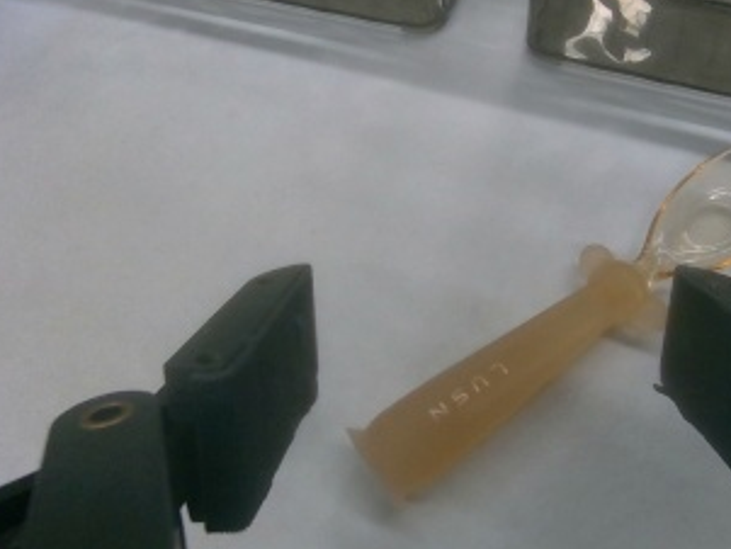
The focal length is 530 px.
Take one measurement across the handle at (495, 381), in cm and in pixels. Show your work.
Real size ≈ 7.8 cm
Endpoints: (375, 468), (643, 276)
Size in pixels = √((643 - 375)² + (468 - 276)²) = 330 px
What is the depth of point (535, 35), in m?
0.177
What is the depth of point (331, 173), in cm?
16.6
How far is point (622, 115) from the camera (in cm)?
17.0
